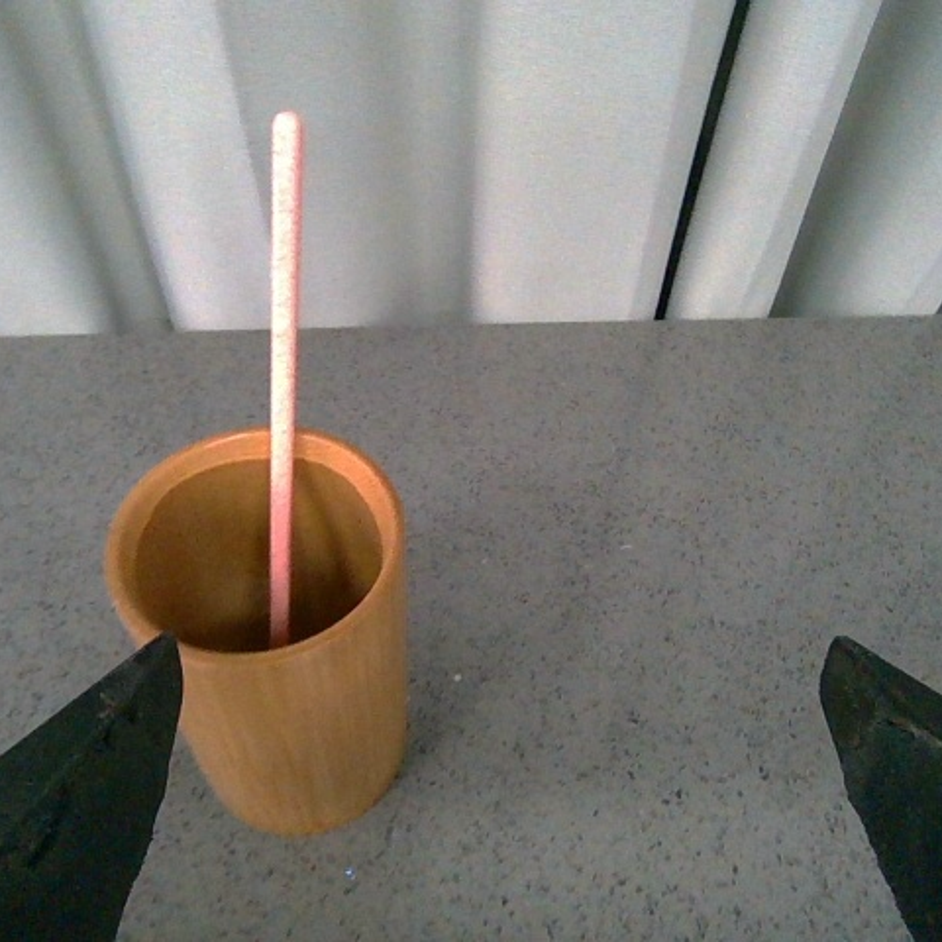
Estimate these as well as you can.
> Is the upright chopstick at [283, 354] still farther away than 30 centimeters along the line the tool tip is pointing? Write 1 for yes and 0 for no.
0
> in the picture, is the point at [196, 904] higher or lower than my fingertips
lower
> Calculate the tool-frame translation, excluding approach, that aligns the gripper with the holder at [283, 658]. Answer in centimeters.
left: 4.1 / down: 5.9
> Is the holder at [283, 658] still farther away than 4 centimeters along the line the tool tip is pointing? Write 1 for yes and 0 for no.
1
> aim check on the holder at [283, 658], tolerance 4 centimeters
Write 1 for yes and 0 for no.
0
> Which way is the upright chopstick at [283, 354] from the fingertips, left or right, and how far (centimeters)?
left: 4.8
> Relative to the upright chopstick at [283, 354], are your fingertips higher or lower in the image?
lower
